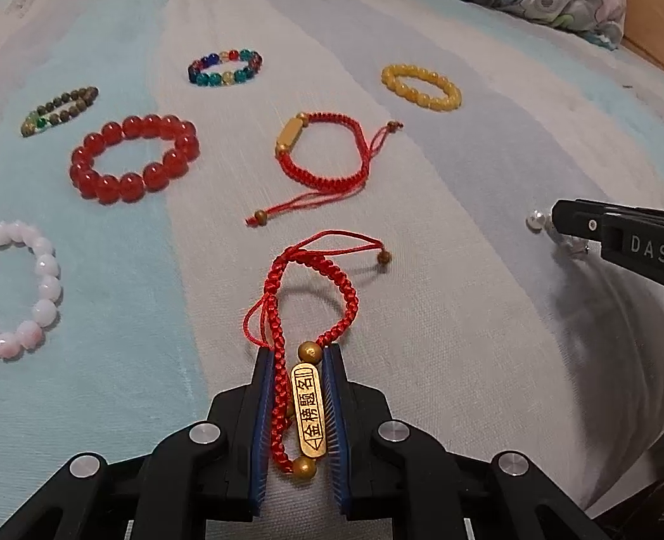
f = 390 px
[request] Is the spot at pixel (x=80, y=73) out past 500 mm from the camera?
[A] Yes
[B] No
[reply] [B]
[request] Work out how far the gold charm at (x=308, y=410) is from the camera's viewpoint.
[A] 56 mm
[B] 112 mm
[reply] [B]
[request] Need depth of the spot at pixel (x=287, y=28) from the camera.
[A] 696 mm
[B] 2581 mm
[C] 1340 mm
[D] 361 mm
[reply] [D]
